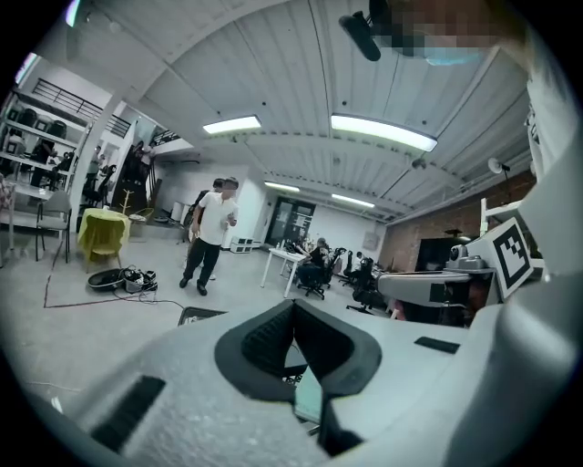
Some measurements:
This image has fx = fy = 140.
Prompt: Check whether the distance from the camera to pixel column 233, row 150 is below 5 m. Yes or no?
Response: yes

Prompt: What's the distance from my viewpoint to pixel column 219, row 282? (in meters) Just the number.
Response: 2.133

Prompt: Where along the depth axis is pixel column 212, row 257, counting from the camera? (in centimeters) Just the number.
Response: 164.2

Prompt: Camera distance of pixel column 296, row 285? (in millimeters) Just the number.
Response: 3140

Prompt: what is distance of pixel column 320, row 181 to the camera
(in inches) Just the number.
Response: 159.9

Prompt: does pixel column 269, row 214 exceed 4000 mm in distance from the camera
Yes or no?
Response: yes

